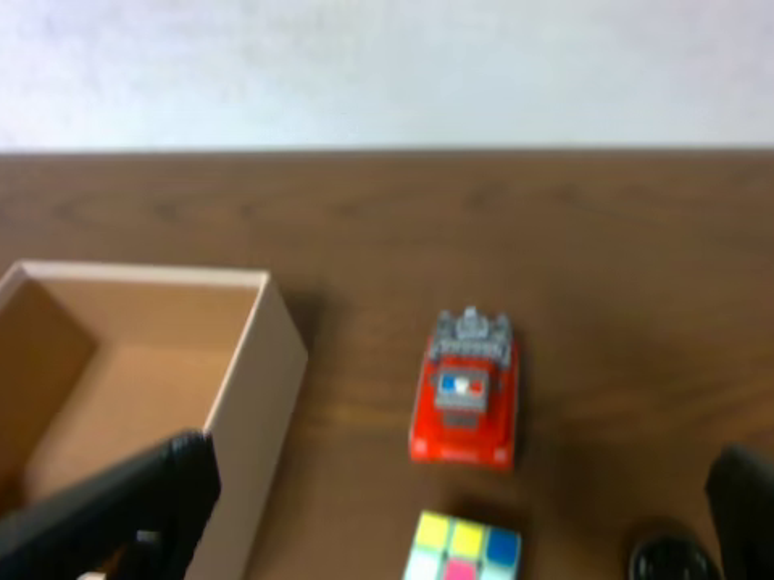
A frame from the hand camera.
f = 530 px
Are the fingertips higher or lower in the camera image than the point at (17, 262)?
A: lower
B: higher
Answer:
A
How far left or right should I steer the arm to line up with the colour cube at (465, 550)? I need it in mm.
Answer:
right by 3 mm
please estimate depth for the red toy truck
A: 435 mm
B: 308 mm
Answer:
B
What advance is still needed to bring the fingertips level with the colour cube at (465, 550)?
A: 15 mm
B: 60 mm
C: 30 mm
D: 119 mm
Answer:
D
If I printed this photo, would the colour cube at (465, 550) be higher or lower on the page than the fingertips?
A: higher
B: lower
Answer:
B
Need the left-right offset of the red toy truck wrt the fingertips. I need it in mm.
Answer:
right by 3 mm
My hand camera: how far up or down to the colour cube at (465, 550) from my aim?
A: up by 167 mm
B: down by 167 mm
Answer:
B
